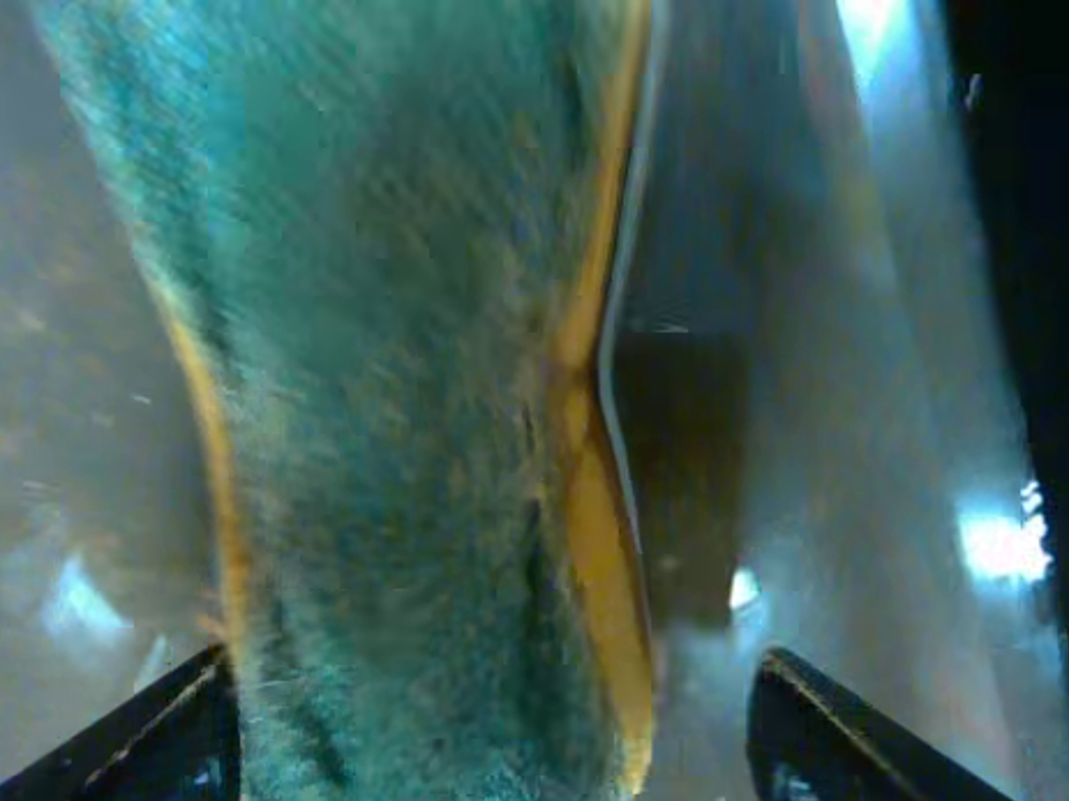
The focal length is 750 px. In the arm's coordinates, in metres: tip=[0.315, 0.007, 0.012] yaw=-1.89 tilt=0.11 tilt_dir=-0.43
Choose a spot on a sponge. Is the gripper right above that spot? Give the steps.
Sponge: pixel (361, 151)
Where the gripper would land: (495, 687)
Offset right in the picture ~ -0.013 m
Offset up in the picture ~ 0.064 m
Picture right, in the arm's axes = (cos(yaw), sin(yaw)) = (cos(-1.89), sin(-1.89)) = (-0.314, -0.949)
Picture up, in the arm's axes = (-sin(yaw), cos(yaw)) = (0.949, -0.314)
Move = offset right * picture right + offset up * picture up = -0.013 * (-0.314, -0.949) + 0.064 * (0.949, -0.314) = (0.065, -0.008) m
Target = tip + move = (0.315, 0.007) + (0.065, -0.008) = (0.380, -0.001) m
Length of the move = sqrt(0.065**2 + (-0.008)**2) = 0.065 m
Lined up (within 0.02 m)? 0.065 >= 0.02, so no
